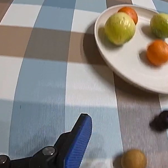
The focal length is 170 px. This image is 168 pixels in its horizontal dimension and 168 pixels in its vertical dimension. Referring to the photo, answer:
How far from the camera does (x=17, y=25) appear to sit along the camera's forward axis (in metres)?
0.261

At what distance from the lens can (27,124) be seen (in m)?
0.186

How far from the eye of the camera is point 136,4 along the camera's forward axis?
35.5 cm

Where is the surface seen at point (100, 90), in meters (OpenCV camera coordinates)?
(0.022, 0.009, 0.223)

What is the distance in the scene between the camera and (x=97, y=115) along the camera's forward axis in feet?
0.671

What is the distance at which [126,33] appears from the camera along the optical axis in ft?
0.763

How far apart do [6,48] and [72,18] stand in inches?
5.00

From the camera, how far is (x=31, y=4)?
295mm

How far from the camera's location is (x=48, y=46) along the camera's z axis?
248mm

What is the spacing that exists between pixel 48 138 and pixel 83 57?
0.124m

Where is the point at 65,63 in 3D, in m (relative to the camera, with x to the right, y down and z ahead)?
(-0.026, -0.028, 0.237)

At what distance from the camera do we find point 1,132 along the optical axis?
0.176 metres

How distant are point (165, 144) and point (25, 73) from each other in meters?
0.203

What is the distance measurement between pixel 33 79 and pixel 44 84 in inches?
0.63

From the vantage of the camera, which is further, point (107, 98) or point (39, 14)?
point (39, 14)

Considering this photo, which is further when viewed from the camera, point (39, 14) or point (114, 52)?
point (39, 14)

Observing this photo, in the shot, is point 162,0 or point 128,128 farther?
point 162,0
